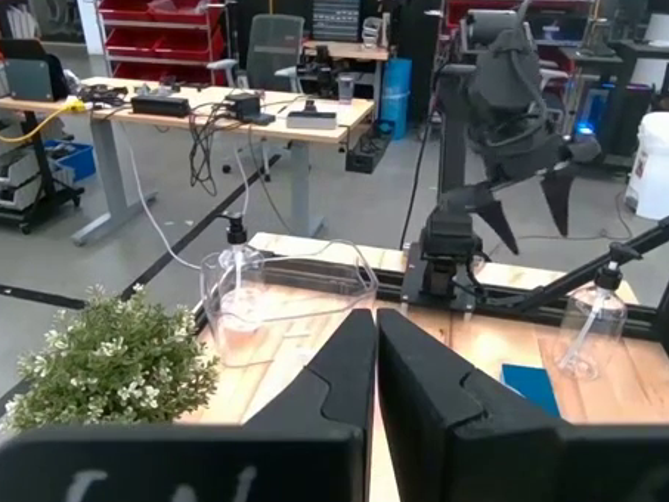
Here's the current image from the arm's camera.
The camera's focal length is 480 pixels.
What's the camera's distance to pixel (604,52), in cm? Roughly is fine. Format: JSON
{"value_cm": 348}

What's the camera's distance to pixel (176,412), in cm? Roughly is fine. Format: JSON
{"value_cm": 46}

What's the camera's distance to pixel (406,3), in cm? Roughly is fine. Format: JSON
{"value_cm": 408}

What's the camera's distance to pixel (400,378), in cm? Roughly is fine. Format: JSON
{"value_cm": 8}

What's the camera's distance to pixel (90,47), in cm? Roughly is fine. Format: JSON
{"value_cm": 528}

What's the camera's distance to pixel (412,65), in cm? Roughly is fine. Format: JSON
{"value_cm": 428}

